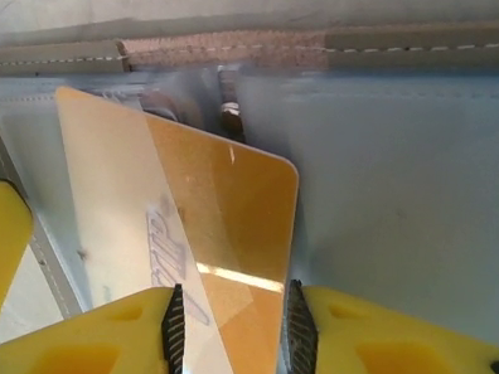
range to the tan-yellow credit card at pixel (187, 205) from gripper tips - 22mm.
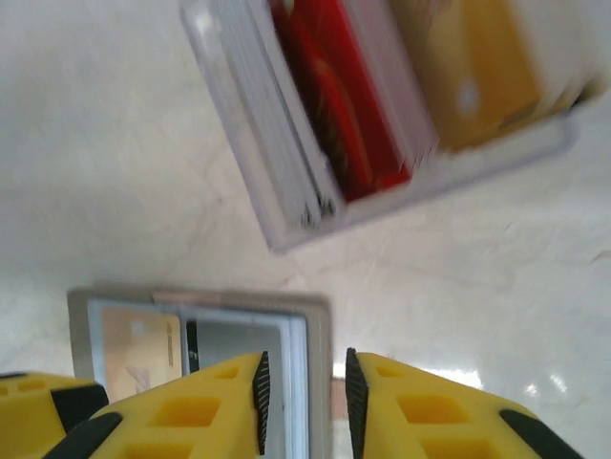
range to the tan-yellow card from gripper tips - 153mm.
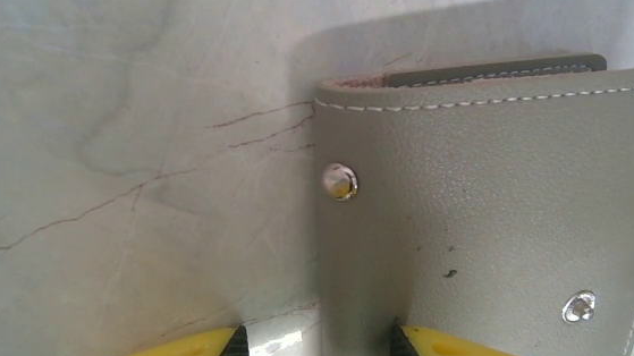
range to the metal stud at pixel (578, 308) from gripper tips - 63mm.
